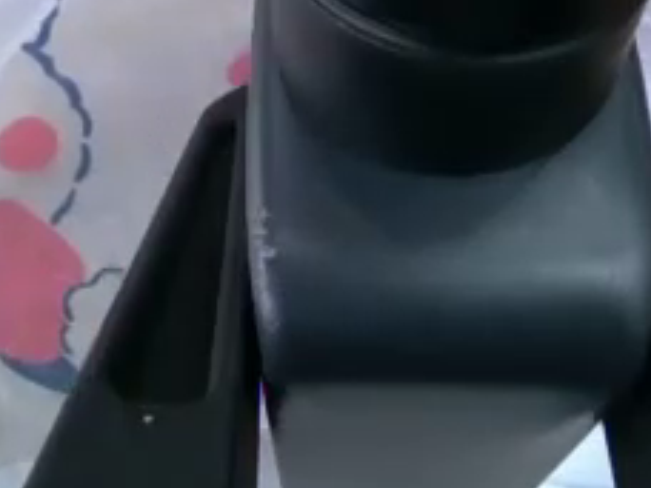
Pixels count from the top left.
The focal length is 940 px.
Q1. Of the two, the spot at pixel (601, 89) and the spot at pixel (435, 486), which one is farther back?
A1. the spot at pixel (435, 486)

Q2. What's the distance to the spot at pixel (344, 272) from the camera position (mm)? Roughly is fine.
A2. 82 mm

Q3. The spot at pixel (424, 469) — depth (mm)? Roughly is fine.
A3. 115 mm

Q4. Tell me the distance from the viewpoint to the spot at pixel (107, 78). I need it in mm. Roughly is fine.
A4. 273 mm

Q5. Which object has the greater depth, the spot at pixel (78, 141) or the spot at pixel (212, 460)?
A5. the spot at pixel (78, 141)

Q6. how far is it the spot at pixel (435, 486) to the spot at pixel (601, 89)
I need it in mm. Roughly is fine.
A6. 62 mm

